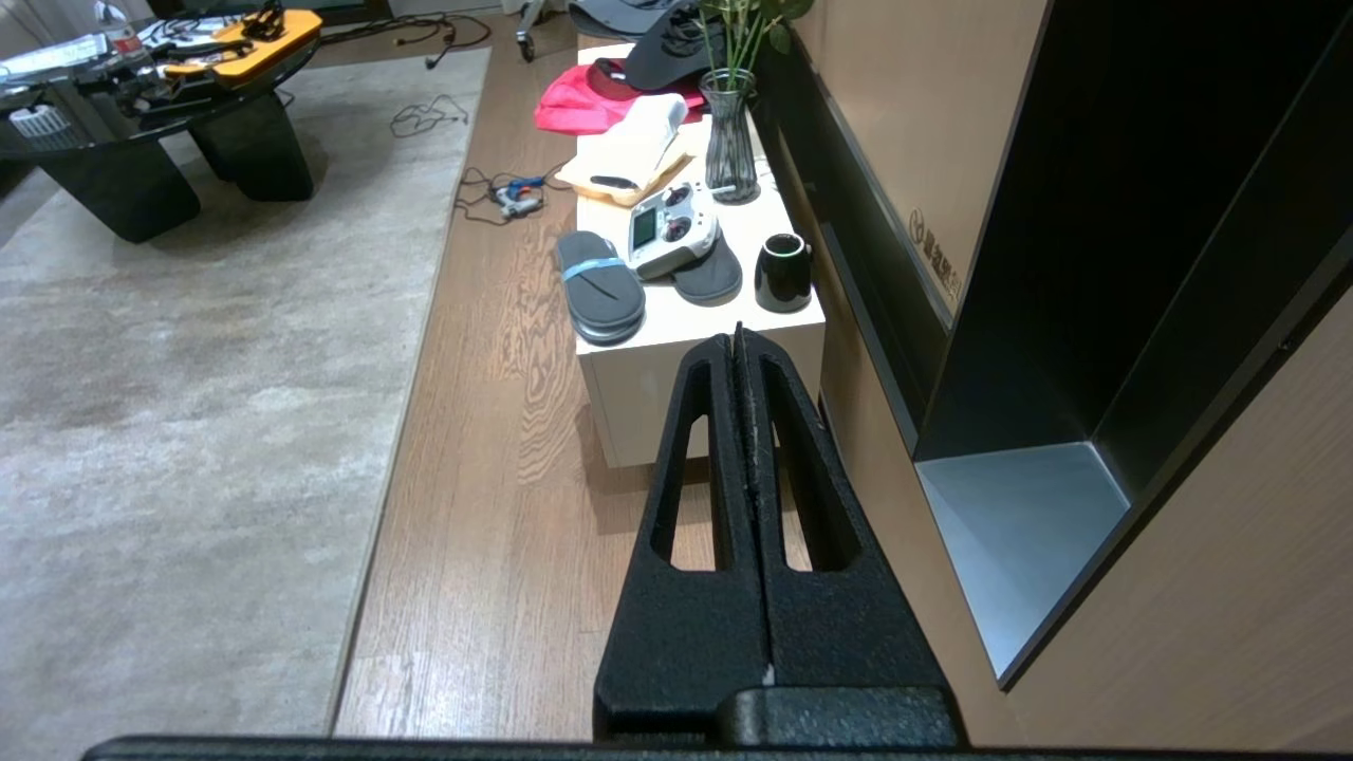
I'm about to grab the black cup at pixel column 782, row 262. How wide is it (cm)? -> ~8.4 cm
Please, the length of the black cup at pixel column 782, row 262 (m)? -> ~0.118 m
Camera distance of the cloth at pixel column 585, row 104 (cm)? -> ~152.2 cm
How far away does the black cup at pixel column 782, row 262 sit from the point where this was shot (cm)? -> ~100.2 cm
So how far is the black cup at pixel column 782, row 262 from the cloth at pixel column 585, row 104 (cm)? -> ~77.0 cm
